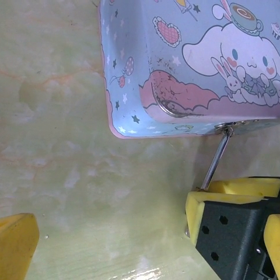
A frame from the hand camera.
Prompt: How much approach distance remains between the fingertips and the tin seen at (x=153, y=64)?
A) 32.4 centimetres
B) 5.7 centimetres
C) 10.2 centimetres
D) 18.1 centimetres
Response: B)

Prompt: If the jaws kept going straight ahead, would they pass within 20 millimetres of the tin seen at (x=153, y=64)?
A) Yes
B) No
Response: B)

